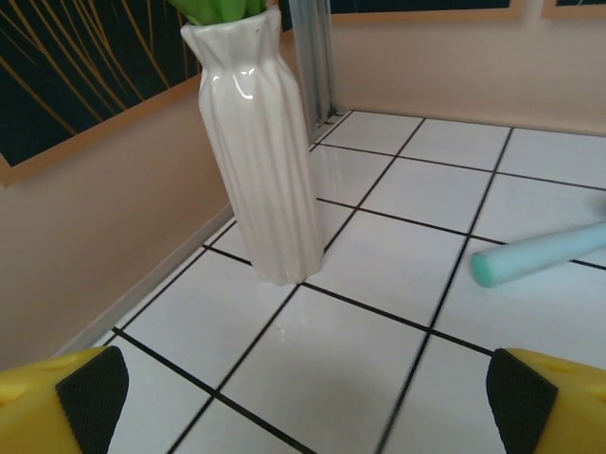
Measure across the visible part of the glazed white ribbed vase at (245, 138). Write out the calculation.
Physical span ≈ 5.7 cm
Endpoints: (212, 147), (304, 122)
Span in pixels = √((304 - 212)² + (147 - 122)²) = 95 px
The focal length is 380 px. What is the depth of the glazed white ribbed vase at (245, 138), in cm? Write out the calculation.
Distance from the camera = focal length · physical span / span in pixels = 380 · 5.7 / 95 = 22.8 cm
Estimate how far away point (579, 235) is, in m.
0.258
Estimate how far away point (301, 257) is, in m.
0.280
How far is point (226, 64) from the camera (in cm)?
18.9
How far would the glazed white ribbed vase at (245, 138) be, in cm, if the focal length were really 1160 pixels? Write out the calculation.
Distance from the camera = focal length · physical span / span in pixels = 1160 · 5.7 / 95 = 69.6 cm
